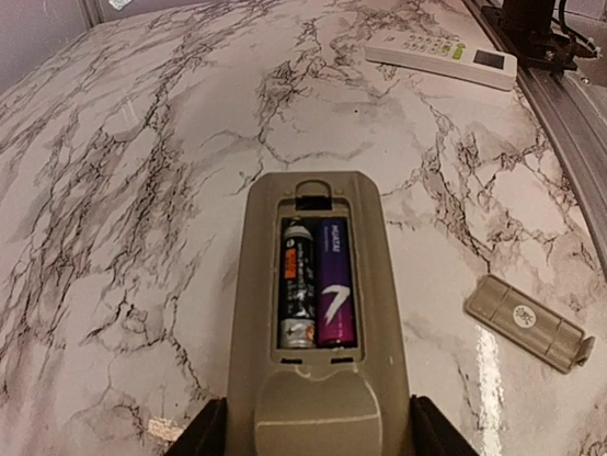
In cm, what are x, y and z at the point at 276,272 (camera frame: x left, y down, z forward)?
(0.8, 1.3, 10.8)

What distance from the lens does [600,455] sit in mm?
92

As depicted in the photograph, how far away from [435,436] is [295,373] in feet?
0.122

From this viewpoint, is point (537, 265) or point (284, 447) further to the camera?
point (537, 265)

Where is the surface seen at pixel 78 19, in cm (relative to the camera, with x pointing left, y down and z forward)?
(47.1, -42.9, 58.9)

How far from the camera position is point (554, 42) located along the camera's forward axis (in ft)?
1.030

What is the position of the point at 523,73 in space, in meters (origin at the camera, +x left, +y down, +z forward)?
(-0.206, -0.145, 0.286)

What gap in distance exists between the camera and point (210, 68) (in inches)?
13.24

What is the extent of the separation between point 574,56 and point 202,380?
47.2 centimetres

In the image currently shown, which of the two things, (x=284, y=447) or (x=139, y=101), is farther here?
(x=139, y=101)

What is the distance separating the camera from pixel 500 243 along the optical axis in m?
0.166

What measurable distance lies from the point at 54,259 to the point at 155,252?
0.072m

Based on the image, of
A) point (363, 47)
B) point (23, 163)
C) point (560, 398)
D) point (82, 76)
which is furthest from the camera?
point (82, 76)

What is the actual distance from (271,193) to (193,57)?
1.029ft

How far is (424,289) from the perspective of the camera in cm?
15.5

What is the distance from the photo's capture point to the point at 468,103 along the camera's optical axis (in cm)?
25.2

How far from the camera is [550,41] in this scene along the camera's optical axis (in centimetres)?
31.5

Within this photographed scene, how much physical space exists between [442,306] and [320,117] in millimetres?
159

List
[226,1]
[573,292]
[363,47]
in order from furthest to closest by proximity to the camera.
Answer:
[226,1] > [363,47] > [573,292]

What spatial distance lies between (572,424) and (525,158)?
0.163 m

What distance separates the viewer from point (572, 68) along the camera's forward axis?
285 millimetres

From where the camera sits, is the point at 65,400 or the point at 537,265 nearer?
the point at 65,400

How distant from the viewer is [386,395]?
0.084m
